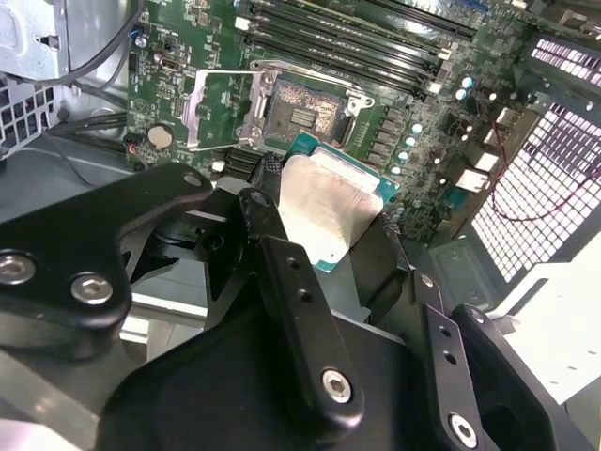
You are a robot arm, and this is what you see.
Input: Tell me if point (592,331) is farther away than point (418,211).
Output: Yes.
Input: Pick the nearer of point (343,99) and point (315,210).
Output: point (315,210)
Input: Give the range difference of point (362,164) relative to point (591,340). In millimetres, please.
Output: -323
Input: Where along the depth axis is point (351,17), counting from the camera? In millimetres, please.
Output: 260
